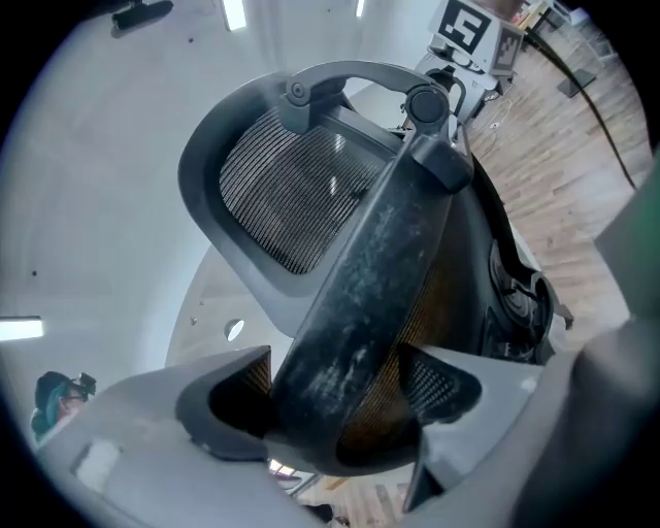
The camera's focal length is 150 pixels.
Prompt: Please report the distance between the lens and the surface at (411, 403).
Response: ~7.6 centimetres

